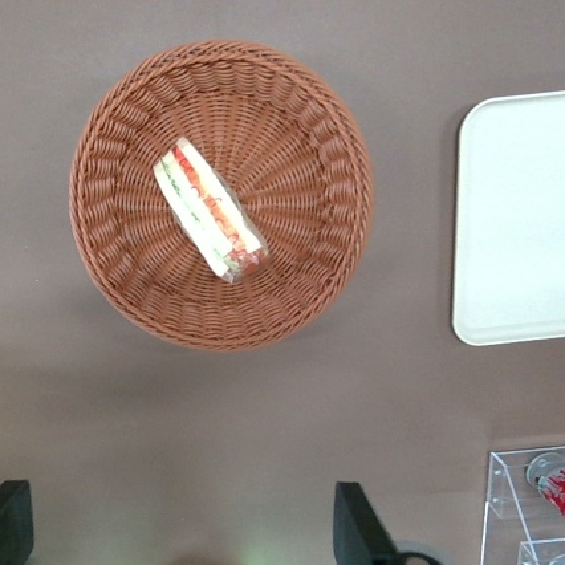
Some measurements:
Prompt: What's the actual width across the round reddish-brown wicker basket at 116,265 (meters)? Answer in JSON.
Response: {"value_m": 0.292}

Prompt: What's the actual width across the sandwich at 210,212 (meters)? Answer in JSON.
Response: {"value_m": 0.054}

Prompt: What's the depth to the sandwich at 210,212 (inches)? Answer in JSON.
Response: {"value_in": 18.0}

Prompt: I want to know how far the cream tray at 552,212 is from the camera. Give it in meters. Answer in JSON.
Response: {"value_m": 0.557}

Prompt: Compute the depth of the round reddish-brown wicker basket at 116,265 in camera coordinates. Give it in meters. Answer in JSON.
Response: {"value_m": 0.537}

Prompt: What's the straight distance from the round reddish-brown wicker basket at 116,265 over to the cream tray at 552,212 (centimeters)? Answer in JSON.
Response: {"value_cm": 47.5}

